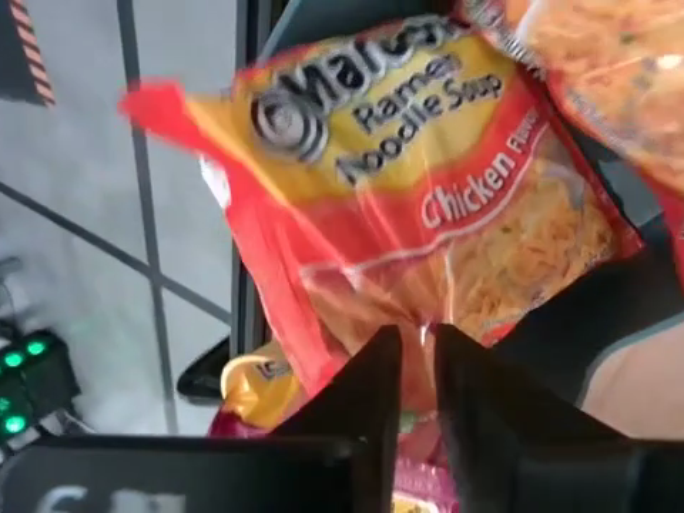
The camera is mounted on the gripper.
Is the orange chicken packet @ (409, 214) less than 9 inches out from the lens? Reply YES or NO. YES
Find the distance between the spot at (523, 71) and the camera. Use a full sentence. The distance between the lens and the spot at (523, 71) is 5.7 inches.
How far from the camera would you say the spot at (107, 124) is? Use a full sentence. The spot at (107, 124) appears at a camera distance of 69.2 inches.
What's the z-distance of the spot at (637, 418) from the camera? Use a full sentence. From the look of it, the spot at (637, 418) is 8.1 inches from the camera.
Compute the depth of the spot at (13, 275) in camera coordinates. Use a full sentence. From the viewpoint of this photo, the spot at (13, 275) is 114.3 inches away.
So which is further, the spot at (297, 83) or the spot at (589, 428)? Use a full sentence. Of the spot at (297, 83) and the spot at (589, 428), the one with the larger depth is the spot at (297, 83).
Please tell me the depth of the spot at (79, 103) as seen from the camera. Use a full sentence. The camera sees the spot at (79, 103) at a depth of 71.0 inches.
